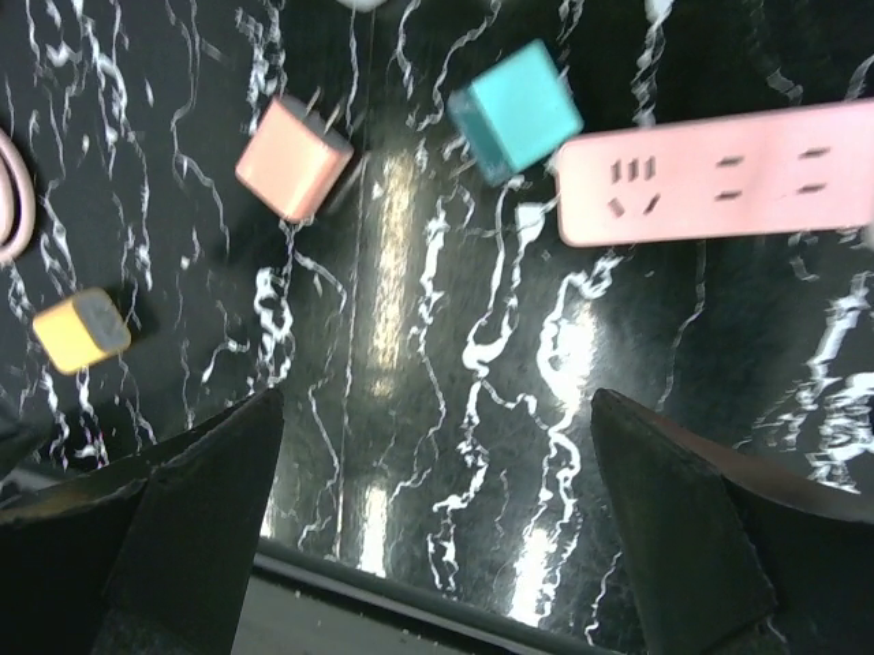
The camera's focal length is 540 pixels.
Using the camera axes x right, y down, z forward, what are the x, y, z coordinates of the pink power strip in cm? [12.5, -6.1, 19.9]
